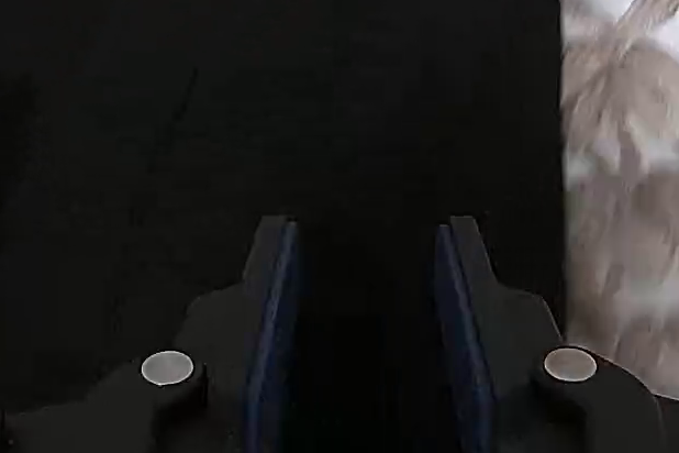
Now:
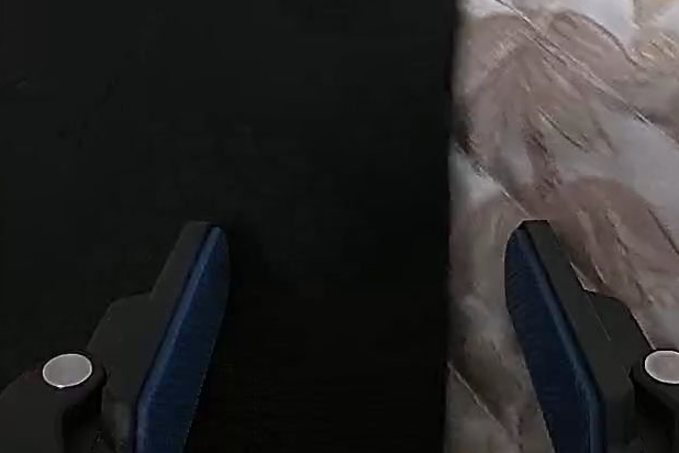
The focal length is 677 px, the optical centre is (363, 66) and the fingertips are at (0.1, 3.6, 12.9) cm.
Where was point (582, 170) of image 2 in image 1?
[663, 162]
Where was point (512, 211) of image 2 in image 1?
[604, 194]
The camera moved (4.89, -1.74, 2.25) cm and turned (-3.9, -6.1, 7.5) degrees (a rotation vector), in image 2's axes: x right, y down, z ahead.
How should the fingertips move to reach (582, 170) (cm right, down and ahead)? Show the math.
In image 1: (663, 162)
Lens distortion: too large to triangulate
Depth by eye ≈ 12.3 cm
Right of the camera ≈ 4.2 cm
Down from the camera ≈ 2.0 cm
From the fingertips = (right, down, depth) - fingertips = (4.2, 2.0, 12.3) - (0.1, 3.6, 12.9) = (4.1, -1.6, -0.6) cm
Is that point where the fingertips would close? maybe
